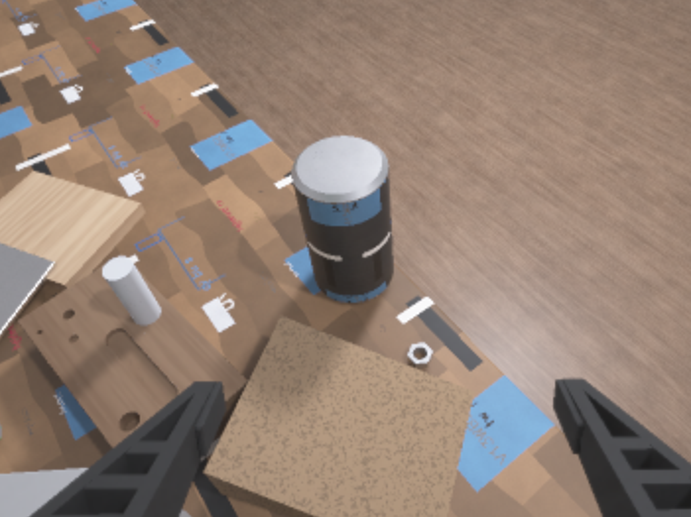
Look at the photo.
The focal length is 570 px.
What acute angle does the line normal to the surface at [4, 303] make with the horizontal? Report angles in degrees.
81
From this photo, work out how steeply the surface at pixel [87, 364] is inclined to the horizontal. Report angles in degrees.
0
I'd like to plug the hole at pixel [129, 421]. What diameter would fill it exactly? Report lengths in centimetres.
1.3
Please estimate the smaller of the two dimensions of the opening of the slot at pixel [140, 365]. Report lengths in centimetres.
1.5
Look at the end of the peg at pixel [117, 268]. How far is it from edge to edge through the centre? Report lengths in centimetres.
2.0
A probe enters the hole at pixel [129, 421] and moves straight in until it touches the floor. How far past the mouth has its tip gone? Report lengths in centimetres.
1.1
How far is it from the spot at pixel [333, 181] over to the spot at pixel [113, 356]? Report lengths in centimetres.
19.8
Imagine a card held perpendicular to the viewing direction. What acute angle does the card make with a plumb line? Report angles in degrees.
51
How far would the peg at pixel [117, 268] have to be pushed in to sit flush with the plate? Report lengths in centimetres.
5.5
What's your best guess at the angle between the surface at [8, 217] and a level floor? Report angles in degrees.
0
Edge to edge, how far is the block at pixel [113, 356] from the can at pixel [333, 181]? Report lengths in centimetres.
9.3
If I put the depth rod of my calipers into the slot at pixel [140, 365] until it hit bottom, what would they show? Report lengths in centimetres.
0.5
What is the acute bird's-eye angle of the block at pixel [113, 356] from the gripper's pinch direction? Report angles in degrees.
43
